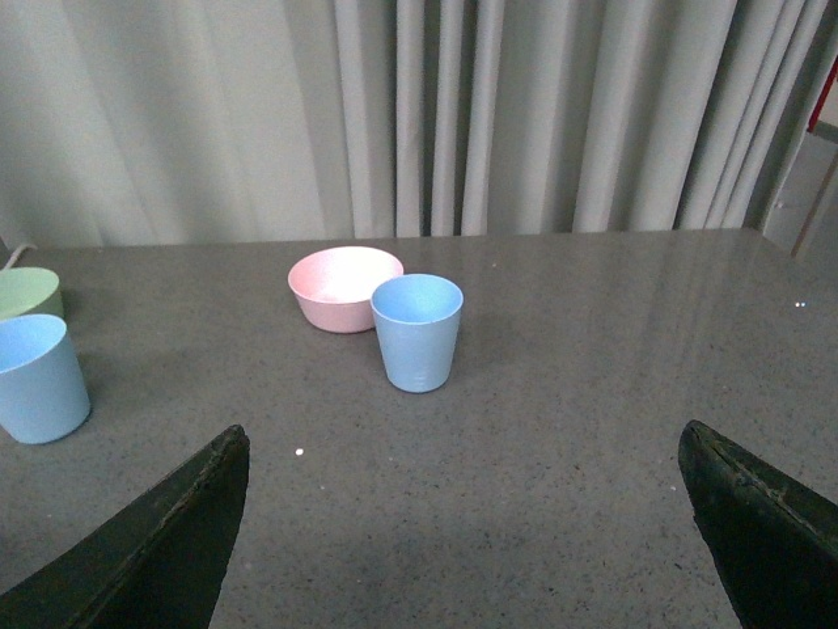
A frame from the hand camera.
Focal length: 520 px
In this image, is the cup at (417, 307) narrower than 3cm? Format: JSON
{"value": false}
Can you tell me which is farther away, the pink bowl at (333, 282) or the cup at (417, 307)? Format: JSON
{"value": "pink bowl"}
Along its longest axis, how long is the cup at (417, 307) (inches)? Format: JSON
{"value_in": 4.0}
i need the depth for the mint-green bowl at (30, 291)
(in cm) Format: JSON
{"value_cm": 54.8}
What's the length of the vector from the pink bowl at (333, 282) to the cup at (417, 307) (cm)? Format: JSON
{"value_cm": 15.1}
